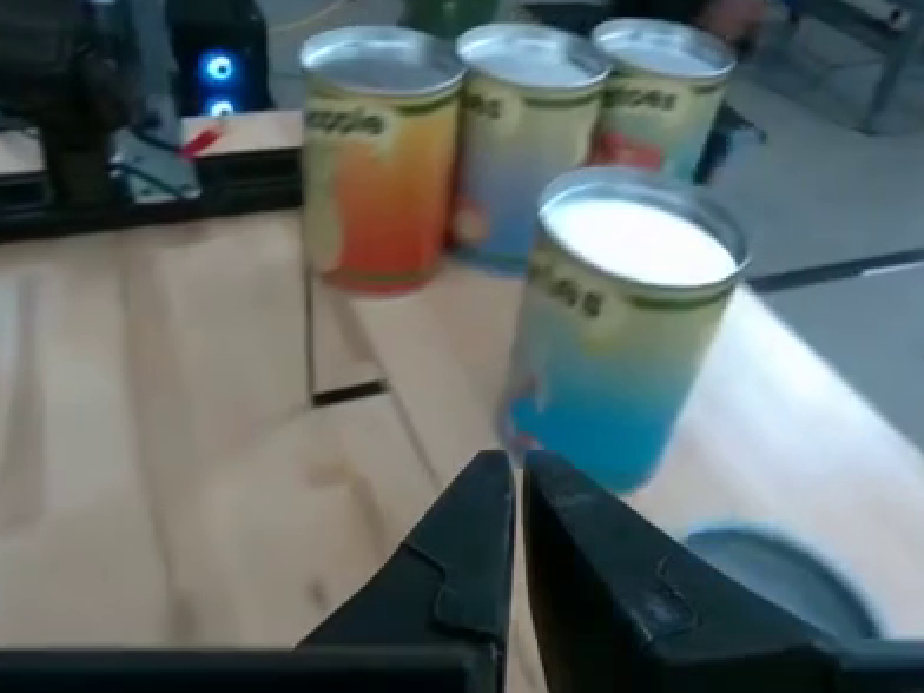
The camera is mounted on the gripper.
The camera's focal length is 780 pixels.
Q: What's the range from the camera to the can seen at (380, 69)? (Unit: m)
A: Approximately 0.304 meters.
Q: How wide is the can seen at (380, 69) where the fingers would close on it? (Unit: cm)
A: About 6.3 centimeters across.
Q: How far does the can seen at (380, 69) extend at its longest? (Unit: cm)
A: Approximately 11.2 centimeters.
